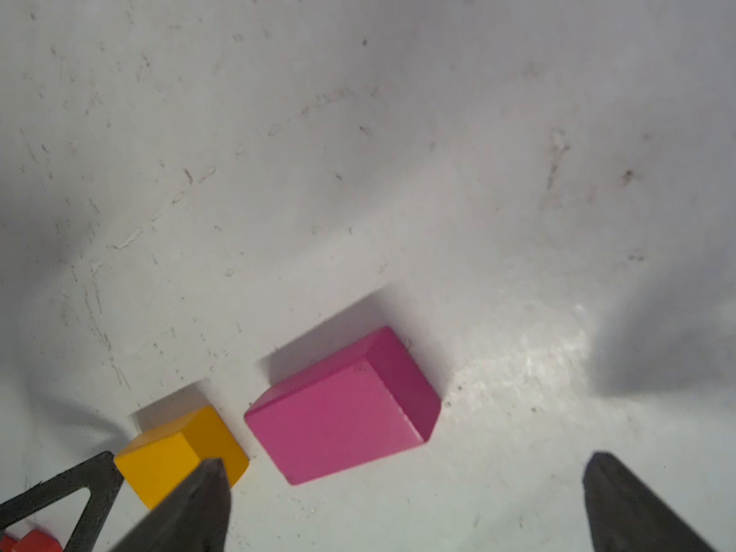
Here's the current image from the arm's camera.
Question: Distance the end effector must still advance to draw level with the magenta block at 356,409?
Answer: 2.5 centimetres

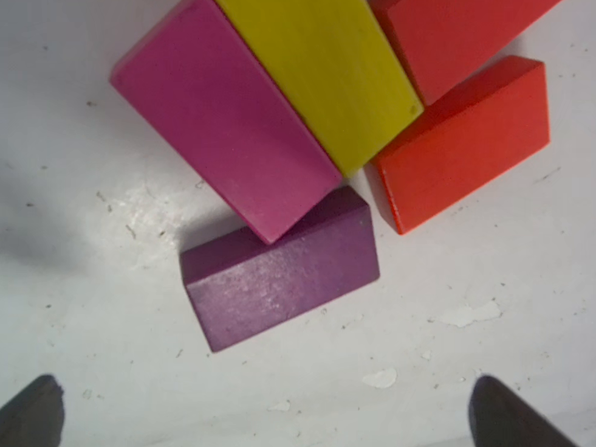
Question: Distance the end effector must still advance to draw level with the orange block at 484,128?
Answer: 5.3 centimetres

